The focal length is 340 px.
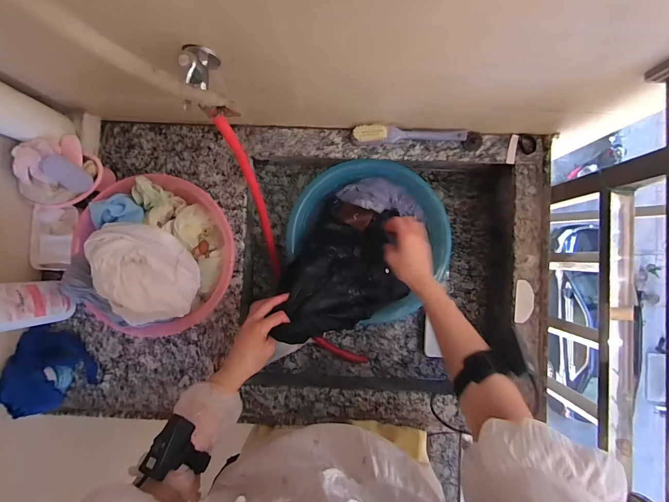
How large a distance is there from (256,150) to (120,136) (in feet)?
0.92

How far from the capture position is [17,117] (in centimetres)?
57.7

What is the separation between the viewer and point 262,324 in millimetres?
557

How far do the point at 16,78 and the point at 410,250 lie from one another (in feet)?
2.23

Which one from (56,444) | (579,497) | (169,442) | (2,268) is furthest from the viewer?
(56,444)

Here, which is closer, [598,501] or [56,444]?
[598,501]

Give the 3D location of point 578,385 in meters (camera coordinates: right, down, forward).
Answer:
(0.518, 0.286, 0.723)

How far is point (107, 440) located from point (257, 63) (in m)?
0.82

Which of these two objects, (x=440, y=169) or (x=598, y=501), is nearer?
(x=598, y=501)

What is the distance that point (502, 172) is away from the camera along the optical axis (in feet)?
2.66

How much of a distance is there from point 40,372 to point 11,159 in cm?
37.8

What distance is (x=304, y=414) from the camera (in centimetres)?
67.2

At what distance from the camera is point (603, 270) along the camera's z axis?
0.56m

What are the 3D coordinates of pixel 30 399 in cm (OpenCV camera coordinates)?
(-53.7, 26.2, 60.1)

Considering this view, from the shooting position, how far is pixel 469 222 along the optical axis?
86.1cm

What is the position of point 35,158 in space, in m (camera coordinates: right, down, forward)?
(-0.513, -0.158, 0.584)

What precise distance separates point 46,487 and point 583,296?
1093 mm

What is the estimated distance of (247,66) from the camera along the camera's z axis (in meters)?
0.54

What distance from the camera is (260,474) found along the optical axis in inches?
17.29

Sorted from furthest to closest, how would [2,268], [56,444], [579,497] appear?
[56,444], [2,268], [579,497]

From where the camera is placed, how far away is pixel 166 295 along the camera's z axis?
534mm

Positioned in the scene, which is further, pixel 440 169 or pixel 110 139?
pixel 440 169

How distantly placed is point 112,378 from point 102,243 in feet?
1.09
